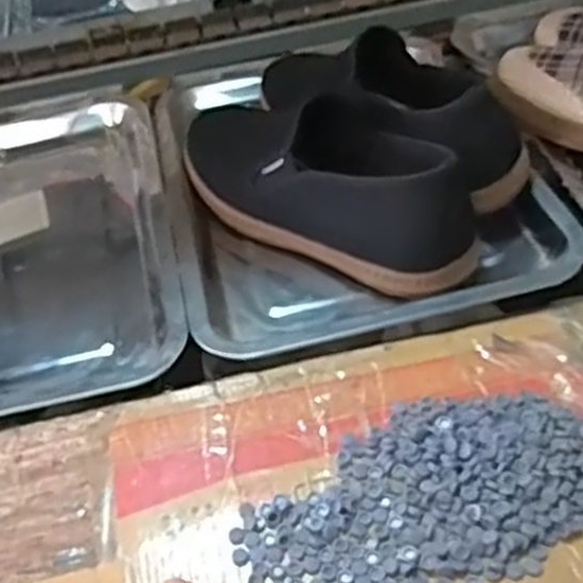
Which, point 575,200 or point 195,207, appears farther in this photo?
point 195,207

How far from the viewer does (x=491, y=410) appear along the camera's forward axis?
0.475 metres

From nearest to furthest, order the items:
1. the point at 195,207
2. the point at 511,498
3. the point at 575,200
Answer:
the point at 511,498, the point at 575,200, the point at 195,207

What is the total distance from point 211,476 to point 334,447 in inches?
2.86

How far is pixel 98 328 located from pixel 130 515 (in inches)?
6.56

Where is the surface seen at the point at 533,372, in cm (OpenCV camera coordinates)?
(14.7, 5.0, 50.4)

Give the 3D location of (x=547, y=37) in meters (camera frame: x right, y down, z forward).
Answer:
(0.219, -0.215, 0.738)

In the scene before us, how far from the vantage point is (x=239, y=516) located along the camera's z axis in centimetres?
44.5

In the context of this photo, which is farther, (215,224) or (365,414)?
(215,224)

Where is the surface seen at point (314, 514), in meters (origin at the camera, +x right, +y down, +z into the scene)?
(0.012, 0.122, 0.441)

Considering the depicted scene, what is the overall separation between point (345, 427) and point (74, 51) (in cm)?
60.3

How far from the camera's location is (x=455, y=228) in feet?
1.797

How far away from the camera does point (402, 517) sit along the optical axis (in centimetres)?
43.4

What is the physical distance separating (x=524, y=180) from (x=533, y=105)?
9.5 cm

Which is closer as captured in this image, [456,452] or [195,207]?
[456,452]

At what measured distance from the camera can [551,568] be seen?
40.9 centimetres

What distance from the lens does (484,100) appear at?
54.2 centimetres

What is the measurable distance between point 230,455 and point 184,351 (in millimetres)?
83

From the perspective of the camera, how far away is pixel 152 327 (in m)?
0.570

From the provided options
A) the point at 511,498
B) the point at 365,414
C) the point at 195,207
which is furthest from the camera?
the point at 195,207

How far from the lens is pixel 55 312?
23.50 inches

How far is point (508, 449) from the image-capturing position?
44.4 cm

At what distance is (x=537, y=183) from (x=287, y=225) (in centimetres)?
17.8
